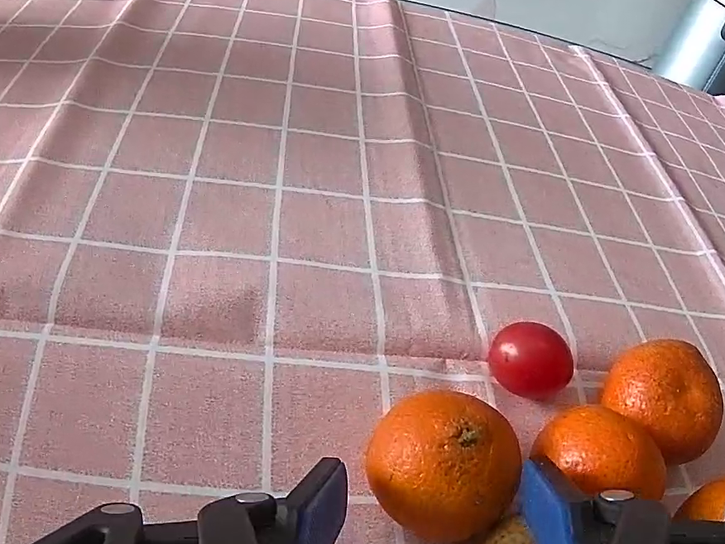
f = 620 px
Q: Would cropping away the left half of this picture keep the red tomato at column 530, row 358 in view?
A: yes
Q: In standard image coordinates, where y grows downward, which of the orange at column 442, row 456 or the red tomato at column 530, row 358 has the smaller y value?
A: the red tomato
